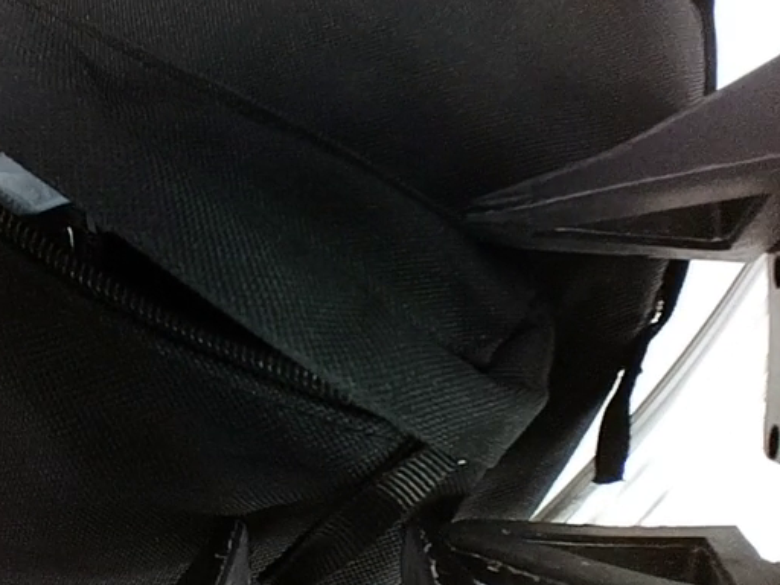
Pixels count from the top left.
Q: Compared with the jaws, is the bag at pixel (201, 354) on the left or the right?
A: left
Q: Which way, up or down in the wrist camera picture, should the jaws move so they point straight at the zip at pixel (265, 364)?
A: up
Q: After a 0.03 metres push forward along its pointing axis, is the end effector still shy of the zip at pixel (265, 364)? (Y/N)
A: N
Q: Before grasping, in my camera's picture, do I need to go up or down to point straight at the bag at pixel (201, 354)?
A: up
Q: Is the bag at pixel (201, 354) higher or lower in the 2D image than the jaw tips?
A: higher
